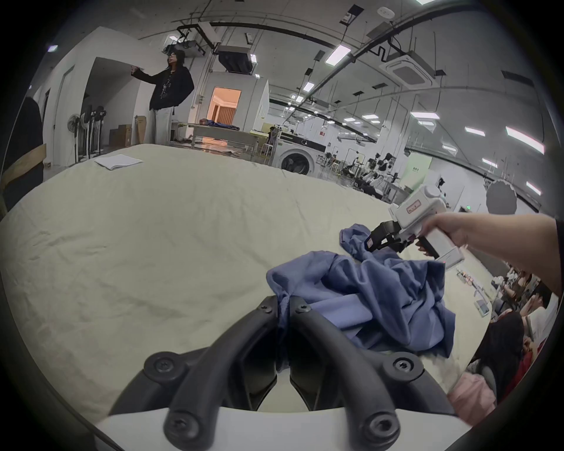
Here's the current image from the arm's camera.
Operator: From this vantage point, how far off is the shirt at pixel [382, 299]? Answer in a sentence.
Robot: From the viewpoint of this photo, the shirt at pixel [382, 299] is 15.3 cm away.
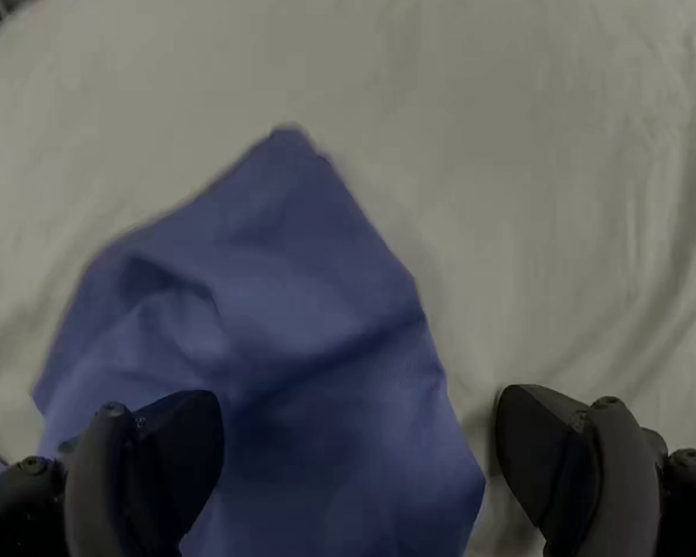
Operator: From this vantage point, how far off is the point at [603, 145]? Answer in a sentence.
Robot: From the viewpoint of this photo, the point at [603, 145] is 10.4 cm away.
